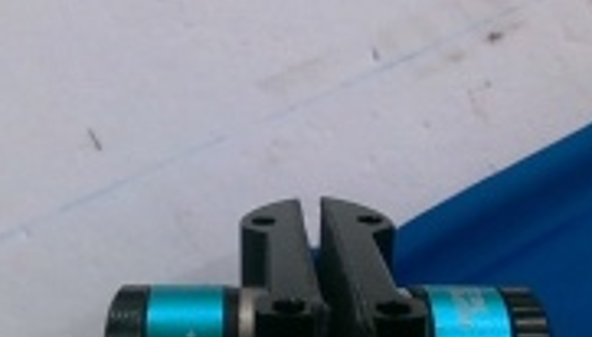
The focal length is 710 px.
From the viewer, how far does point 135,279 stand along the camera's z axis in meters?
0.125

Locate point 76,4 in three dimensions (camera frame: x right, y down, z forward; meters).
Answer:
(-0.050, -0.037, 0.164)

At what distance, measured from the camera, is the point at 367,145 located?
150 millimetres

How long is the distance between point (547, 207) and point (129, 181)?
8.4 cm

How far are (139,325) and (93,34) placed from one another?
0.303 feet

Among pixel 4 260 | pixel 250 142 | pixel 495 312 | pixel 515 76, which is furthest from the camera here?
pixel 515 76

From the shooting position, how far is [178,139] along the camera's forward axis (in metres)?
0.145

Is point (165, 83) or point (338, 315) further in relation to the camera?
point (165, 83)

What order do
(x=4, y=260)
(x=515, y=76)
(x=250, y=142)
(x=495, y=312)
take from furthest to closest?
(x=515, y=76) → (x=250, y=142) → (x=4, y=260) → (x=495, y=312)

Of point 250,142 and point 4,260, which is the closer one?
point 4,260

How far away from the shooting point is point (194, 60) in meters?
0.159

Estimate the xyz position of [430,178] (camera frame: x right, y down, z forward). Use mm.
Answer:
(27, 2, 147)

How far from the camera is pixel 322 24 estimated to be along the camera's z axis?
6.69 inches

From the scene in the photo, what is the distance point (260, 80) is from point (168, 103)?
0.021m

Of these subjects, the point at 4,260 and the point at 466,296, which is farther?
the point at 4,260

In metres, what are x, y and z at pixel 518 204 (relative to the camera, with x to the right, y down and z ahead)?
(0.044, 0.008, 0.144)

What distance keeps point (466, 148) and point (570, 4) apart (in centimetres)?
5.7

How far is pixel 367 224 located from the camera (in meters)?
0.103

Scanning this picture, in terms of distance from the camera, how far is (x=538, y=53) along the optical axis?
0.567 feet

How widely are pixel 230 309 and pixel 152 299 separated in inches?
0.40

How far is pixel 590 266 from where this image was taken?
133 millimetres

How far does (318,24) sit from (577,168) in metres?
0.065

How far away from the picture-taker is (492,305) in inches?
3.51
